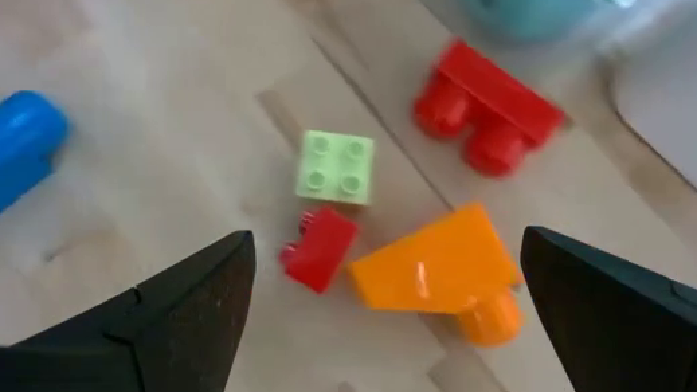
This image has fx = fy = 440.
**Question:** Camera-wise, the point at [594, 85] or the orange block seen at [433, 270], which is closer?
A: the orange block seen at [433, 270]
B: the point at [594, 85]
**Answer:** A: the orange block seen at [433, 270]

**Question:** What's the range from the camera to the point at [425, 183]?
A: 21.9 centimeters
B: 15.0 centimeters
**Answer:** A: 21.9 centimeters

**Question:** Depth estimate for the light green block seen at [336, 165], please.
A: 19.7 centimeters
B: 40.1 centimeters
C: 81.8 centimeters
**Answer:** A: 19.7 centimeters

**Question:** In this picture, how far from the camera is the point at [336, 164]?
A: 32.6 centimeters
B: 19.7 centimeters
C: 11.9 centimeters
**Answer:** B: 19.7 centimeters

**Question:** distance the light green block seen at [336, 165] and the orange block seen at [433, 270]
A: 10.2 centimeters
B: 3.8 centimeters
C: 6.2 centimeters
**Answer:** C: 6.2 centimeters

**Question:** What depth does the camera see the point at [451, 347] at?
A: 20.3 centimeters
B: 59.6 centimeters
C: 11.8 centimeters
D: 34.8 centimeters
**Answer:** A: 20.3 centimeters

